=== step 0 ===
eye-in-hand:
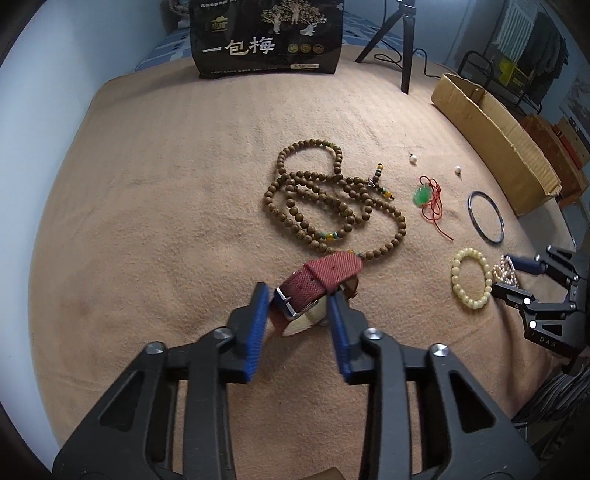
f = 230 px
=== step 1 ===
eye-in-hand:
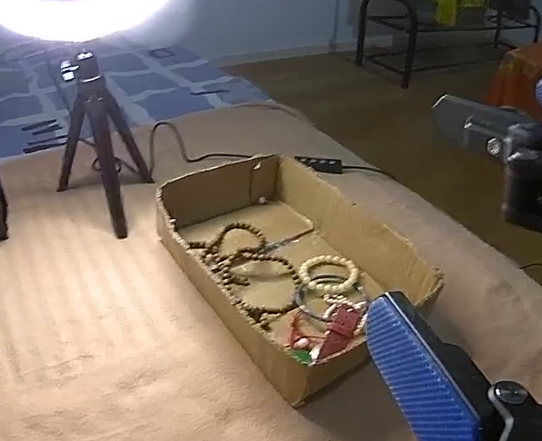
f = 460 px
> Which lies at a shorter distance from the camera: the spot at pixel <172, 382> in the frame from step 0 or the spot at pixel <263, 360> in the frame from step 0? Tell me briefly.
The spot at pixel <172, 382> in the frame from step 0 is closest.
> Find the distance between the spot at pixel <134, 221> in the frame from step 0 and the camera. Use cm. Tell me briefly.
I'd say 16.8 cm.
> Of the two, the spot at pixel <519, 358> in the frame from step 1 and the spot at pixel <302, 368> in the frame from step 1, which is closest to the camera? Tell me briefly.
It's the spot at pixel <302, 368> in the frame from step 1.
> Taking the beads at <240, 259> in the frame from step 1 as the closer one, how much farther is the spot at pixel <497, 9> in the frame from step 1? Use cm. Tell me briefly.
175.8 cm more distance.
